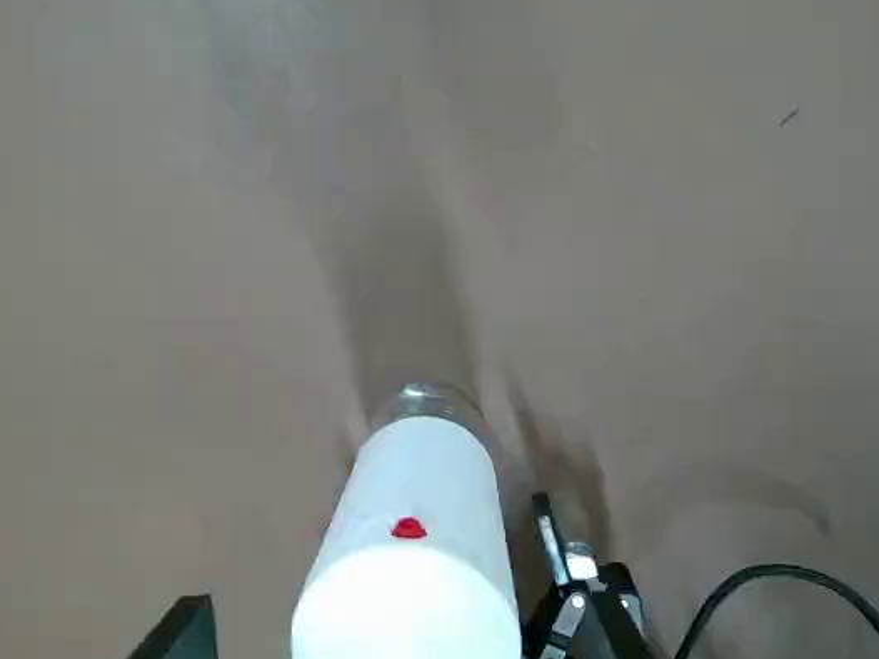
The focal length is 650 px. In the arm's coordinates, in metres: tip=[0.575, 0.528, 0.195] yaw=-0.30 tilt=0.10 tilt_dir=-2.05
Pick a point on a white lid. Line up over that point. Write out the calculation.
White lid: at (407, 568)
Spot straight below the gripper: (405, 597)
Gap right in the image: about 0.002 m
Gap up in the image: about 0.012 m
Image right, in the arm's axes = (cos(yaw), sin(yaw)) = (cos(-0.30), sin(-0.30)) = (0.955, -0.296)
Image up, in the arm's axes = (-sin(yaw), cos(yaw)) = (0.296, 0.955)
Move = gap right * image right + gap up * image up = 0.002 * (0.955, -0.296) + 0.012 * (0.296, 0.955) = (0.005, 0.011) m
New position = tip + move = (0.575, 0.528) + (0.005, 0.011) = (0.580, 0.539) m
Length of the move = sqrt(0.005^2 + 0.011^2) = 0.012 m
Lined up already (within 0.02 m)? 0.012 < 0.02, so yes
